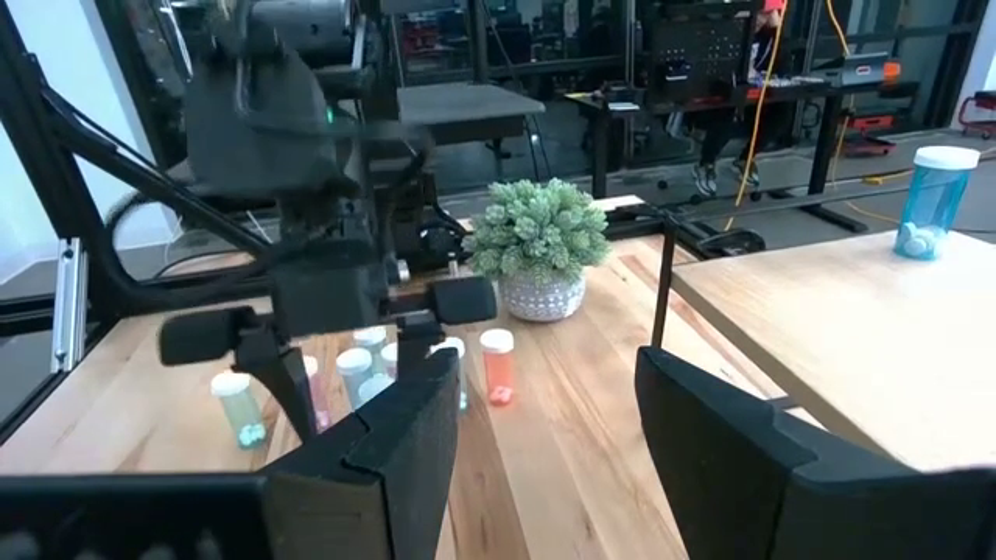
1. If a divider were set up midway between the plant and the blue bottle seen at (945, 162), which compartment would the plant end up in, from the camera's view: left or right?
left
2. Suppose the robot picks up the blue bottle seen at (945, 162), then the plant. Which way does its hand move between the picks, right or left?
left
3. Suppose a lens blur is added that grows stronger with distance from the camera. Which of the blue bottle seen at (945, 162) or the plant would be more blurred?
the plant
